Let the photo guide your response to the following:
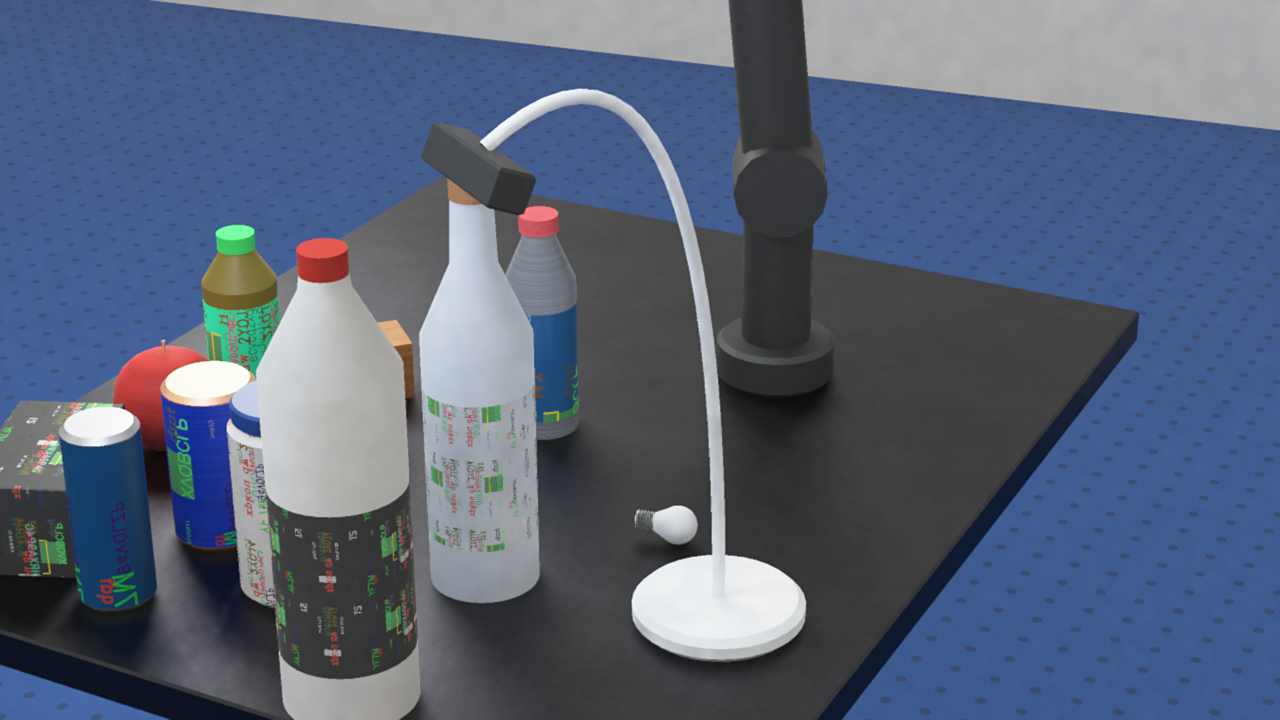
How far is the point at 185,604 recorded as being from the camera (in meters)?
1.624

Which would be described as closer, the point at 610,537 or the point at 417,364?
the point at 610,537

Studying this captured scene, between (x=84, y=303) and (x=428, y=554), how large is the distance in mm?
2124

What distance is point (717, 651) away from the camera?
154.8 cm

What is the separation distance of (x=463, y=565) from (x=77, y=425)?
0.899ft

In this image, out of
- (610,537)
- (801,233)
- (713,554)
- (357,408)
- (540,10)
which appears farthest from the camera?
(540,10)

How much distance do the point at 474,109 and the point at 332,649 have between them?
3084mm

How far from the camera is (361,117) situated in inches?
174.52

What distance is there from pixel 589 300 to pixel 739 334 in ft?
0.644

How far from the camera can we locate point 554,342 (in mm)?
1809

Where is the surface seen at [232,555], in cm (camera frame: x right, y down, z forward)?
(-29.0, 13.9, 168.4)

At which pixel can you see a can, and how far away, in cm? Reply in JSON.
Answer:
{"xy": [201, 451], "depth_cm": 165.0}

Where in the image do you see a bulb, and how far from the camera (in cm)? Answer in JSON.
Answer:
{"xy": [669, 523], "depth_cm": 168.1}

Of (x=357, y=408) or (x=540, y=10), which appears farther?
(x=540, y=10)

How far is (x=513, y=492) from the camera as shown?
5.237ft

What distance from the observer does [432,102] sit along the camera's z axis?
14.787 ft

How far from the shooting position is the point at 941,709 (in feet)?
8.731

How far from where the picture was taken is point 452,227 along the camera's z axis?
60.49 inches

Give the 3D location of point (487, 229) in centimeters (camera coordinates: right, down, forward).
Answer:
(-9.9, -8.5, 153.5)
